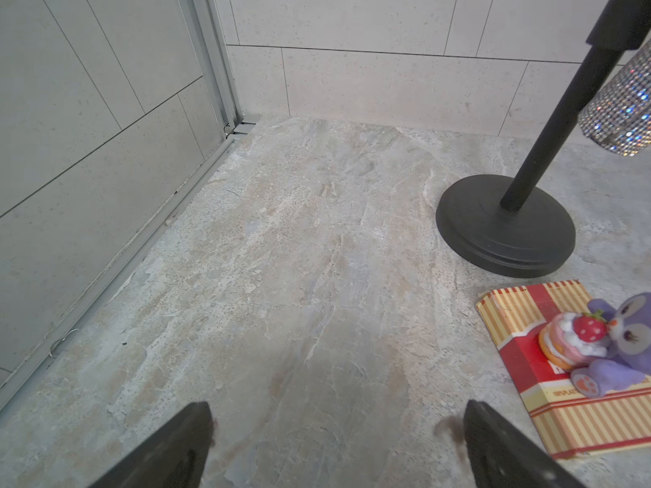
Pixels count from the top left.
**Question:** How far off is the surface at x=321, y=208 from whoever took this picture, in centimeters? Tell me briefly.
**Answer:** In this image, the depth of the surface at x=321, y=208 is roughly 26.7 cm.

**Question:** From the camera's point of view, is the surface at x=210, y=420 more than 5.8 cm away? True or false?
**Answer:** true

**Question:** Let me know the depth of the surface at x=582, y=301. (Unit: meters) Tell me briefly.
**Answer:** Seen from the camera, the surface at x=582, y=301 lies at a depth of 0.169 m.

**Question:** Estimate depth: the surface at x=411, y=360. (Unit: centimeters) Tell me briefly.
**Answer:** From the viewpoint of this photo, the surface at x=411, y=360 is 16.7 cm away.

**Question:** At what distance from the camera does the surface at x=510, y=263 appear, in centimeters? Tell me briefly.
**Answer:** From the viewpoint of this photo, the surface at x=510, y=263 is 20.0 cm away.

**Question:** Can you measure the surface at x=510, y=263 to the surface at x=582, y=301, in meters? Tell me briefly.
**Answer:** The real-world distance between the surface at x=510, y=263 and the surface at x=582, y=301 is approximately 0.047 m.

